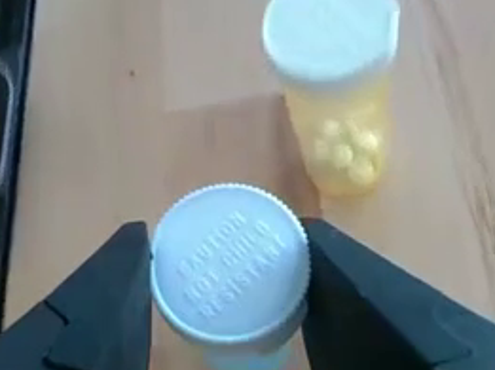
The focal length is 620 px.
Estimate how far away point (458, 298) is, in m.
0.145
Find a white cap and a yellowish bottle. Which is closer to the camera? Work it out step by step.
White cap: at (230, 243), depth ≈ 9.7 cm
Yellowish bottle: at (332, 10), depth ≈ 12.1 cm
Depths: 9.7 < 12.1
Closer: white cap
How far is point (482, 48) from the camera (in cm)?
17.4
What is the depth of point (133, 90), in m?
0.203
